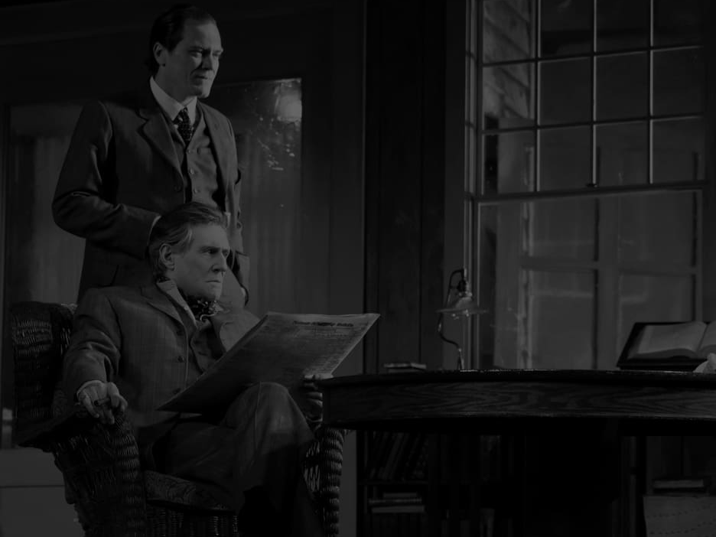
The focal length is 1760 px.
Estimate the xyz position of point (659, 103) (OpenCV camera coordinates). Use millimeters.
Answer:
(1642, -897, 9647)

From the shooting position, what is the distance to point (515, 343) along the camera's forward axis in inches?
353

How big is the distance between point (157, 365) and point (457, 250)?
2122 millimetres

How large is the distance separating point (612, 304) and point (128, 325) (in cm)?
528

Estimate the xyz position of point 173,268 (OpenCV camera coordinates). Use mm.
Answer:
(-439, -1, 4190)

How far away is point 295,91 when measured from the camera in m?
6.48

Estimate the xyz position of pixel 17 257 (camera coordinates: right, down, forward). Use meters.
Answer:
(-1.30, -0.04, 6.72)

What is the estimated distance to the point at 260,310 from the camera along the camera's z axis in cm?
652

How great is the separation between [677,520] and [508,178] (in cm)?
467

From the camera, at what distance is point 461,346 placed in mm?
5948

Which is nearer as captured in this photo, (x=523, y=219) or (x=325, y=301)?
(x=325, y=301)

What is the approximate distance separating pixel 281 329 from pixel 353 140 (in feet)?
8.07

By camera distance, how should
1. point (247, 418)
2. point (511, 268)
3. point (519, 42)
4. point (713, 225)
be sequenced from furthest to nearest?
point (511, 268) > point (519, 42) > point (713, 225) > point (247, 418)

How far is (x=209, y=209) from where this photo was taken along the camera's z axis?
4.20 meters

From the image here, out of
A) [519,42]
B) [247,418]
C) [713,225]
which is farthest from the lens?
[519,42]

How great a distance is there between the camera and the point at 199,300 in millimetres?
4201

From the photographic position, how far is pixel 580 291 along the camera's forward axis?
926 centimetres

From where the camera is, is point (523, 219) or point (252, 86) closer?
point (252, 86)

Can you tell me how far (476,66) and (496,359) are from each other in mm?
1259

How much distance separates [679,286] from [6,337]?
4185mm

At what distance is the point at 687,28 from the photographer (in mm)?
9390

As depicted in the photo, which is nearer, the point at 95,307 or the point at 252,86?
the point at 95,307

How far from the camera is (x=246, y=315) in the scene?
14.3ft
